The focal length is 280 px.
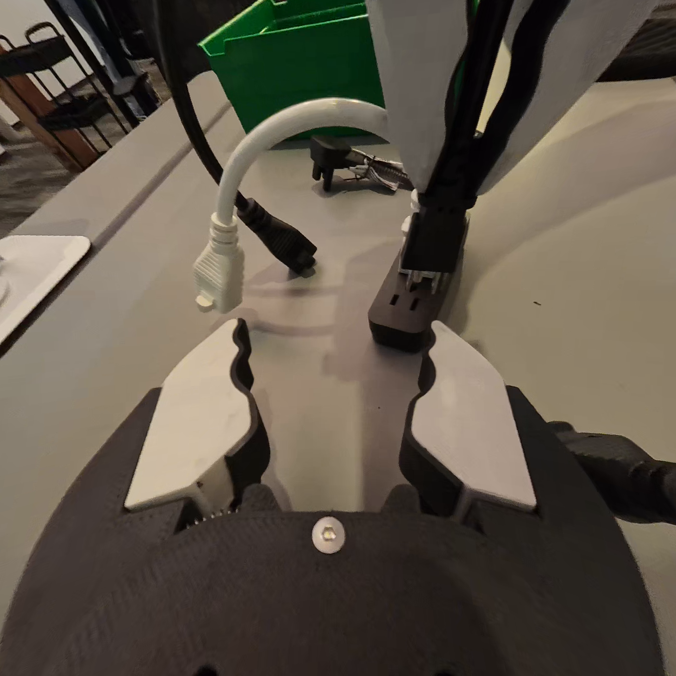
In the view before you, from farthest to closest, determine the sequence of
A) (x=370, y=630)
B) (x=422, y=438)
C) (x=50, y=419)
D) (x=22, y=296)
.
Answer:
1. (x=22, y=296)
2. (x=50, y=419)
3. (x=422, y=438)
4. (x=370, y=630)

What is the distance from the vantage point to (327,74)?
11.90 inches

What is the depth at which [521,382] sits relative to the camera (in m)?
0.164

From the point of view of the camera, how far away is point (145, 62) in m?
3.180

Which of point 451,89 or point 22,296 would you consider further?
point 22,296

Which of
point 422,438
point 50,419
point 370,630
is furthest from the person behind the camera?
point 50,419

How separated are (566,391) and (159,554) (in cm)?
19.2

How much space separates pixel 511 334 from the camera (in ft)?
0.595

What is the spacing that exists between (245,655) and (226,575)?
1.0 cm

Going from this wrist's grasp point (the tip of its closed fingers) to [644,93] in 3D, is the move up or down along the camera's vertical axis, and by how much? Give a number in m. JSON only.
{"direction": "up", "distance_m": 0.249}

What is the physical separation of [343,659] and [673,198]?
348mm

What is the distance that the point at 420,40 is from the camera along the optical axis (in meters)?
0.072

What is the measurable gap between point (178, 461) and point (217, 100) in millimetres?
671

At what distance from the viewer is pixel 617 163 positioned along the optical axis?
249 millimetres

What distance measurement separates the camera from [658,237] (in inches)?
7.94

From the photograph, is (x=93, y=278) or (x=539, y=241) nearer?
(x=539, y=241)

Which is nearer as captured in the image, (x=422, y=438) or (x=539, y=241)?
(x=422, y=438)

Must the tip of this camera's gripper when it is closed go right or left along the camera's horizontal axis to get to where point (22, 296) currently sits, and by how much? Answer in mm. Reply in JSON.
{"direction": "left", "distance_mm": 314}

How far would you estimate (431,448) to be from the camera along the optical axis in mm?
69

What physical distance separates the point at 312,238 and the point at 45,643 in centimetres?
26.3

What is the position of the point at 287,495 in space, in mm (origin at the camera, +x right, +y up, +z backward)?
(-27, -85, -153)

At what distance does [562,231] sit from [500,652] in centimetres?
26.7

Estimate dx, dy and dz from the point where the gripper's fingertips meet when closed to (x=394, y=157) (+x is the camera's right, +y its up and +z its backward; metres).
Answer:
(0.064, 0.192, -0.171)

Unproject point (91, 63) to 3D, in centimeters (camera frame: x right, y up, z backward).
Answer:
(-113.7, 126.7, -130.7)

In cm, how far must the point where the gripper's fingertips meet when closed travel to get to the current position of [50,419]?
22.5

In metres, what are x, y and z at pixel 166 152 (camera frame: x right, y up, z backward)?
(-0.259, 0.278, -0.426)

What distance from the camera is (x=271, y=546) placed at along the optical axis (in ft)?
0.159
